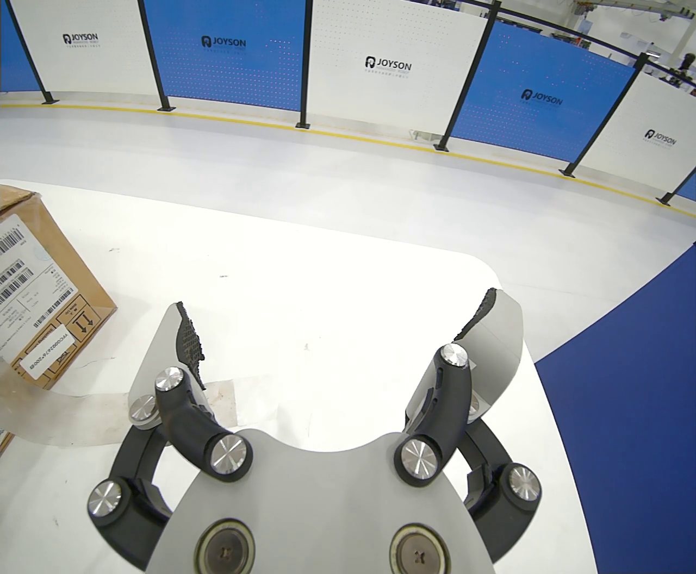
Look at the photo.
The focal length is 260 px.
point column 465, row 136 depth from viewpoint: 95 inches
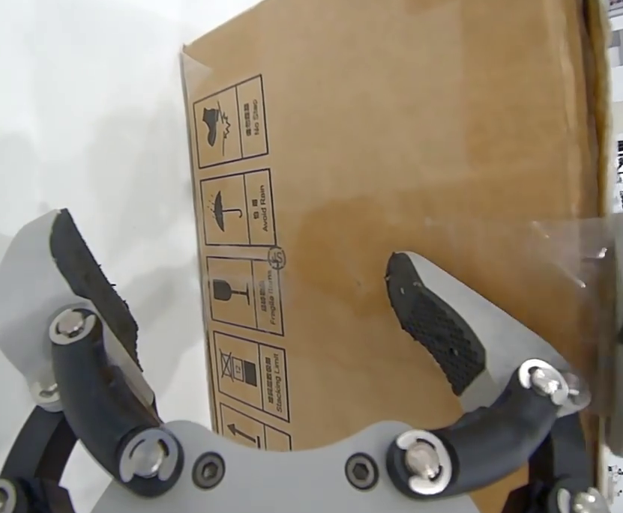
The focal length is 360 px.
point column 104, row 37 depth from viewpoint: 21 inches
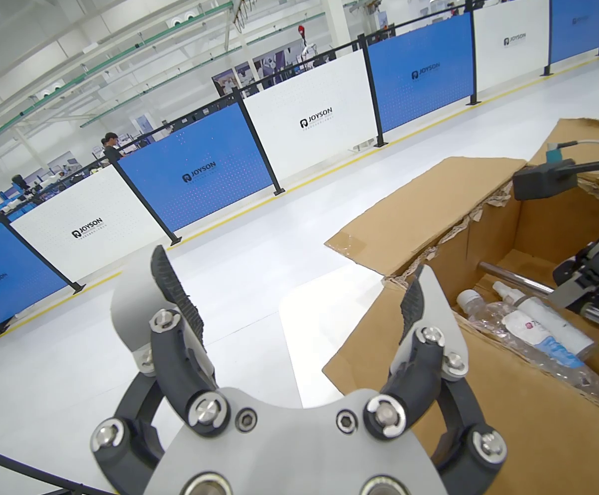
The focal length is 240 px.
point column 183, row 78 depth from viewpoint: 298 inches
